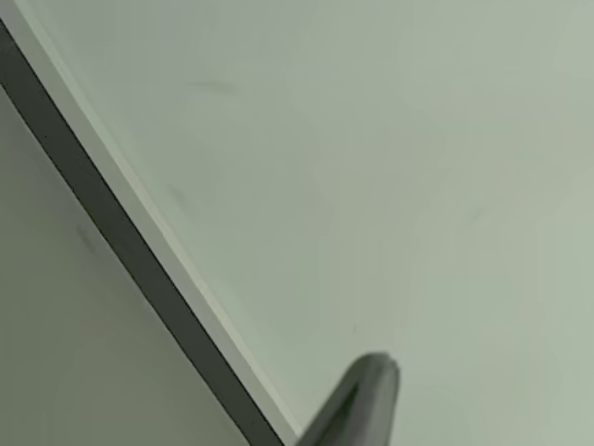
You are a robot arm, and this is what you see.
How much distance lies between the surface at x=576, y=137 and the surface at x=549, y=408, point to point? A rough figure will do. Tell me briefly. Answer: ~0.31 m
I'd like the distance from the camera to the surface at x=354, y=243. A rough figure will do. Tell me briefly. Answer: Looks like 0.71 m.
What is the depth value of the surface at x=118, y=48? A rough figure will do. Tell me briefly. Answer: About 0.72 m from the camera.
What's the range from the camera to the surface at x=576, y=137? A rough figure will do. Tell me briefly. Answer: Somewhere near 0.59 m.
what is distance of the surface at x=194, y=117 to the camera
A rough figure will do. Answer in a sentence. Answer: It's roughly 0.72 m from the lens.
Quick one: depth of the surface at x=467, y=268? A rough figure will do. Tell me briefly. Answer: 0.67 m, roughly.
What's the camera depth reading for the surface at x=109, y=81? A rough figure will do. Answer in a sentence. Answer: Its depth is about 0.73 m.
